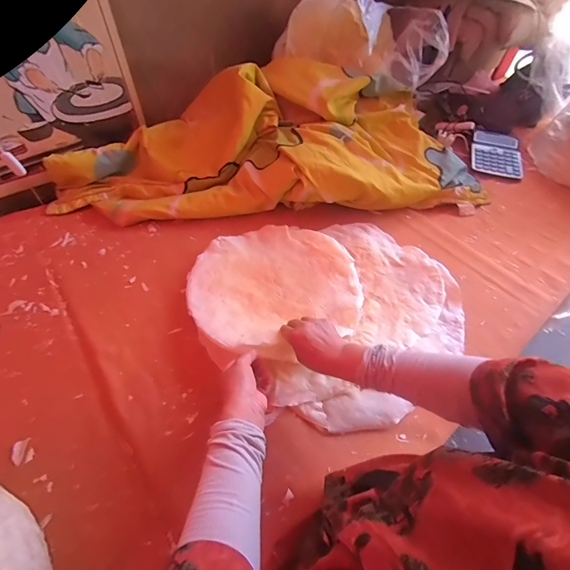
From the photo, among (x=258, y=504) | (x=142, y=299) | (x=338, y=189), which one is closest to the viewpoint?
(x=258, y=504)

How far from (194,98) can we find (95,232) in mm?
521

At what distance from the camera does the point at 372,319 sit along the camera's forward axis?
633 millimetres

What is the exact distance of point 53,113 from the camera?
0.77 m

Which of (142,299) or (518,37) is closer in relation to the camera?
(142,299)

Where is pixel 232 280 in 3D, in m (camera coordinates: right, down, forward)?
(-0.111, -0.009, 0.671)

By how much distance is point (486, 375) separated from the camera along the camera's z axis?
0.35 m

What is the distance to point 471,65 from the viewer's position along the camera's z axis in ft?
3.57

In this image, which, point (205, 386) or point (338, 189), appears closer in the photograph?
point (205, 386)

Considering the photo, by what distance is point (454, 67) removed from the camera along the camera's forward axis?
1081 mm

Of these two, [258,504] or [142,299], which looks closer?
[258,504]

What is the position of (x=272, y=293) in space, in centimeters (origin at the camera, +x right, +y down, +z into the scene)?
(-2.6, 1.8, 66.2)

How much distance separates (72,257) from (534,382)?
85.5 cm

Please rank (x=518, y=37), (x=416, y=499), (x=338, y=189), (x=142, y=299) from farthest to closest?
(x=518, y=37)
(x=338, y=189)
(x=142, y=299)
(x=416, y=499)

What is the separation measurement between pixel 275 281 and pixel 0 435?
52.8 cm

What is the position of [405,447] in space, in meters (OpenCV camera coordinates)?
(0.193, 0.260, 0.507)

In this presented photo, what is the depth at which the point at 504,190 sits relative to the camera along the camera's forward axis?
3.096ft

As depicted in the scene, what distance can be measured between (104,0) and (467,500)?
1044 mm

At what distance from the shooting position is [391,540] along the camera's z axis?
0.759ft

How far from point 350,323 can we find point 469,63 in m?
1.07

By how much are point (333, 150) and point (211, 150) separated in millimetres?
316

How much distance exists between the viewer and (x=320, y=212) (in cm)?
85.5

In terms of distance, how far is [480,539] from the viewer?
191mm
